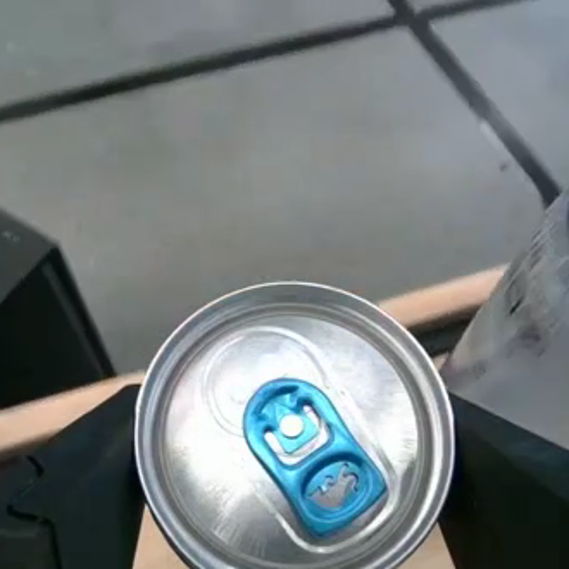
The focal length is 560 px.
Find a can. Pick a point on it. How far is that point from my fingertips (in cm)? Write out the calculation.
Where the fingertips would meet: pixel (284, 412), depth ≈ 11.0 cm
Can: pixel (293, 419), depth ≈ 8.7 cm
Ahead = object depth − fingertip depth = 8.7 − 11.0 = -2.3 cm
Right of the fingertips ≈ -0.1 cm
Down from the fingertips ≈ -0.3 cm
Straight-line distance = √(ahead² + right² + down²) = √((-2.3)² + (-0.1)² + (-0.3)²) = 2.3 cm
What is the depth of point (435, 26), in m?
1.810
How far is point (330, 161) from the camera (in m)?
1.517
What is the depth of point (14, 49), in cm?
178.7
